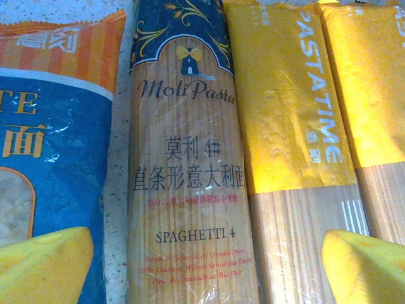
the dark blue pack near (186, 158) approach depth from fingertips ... 6.1 cm.
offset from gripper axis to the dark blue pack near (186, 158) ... Left: 1.2 cm, up: 0.3 cm.
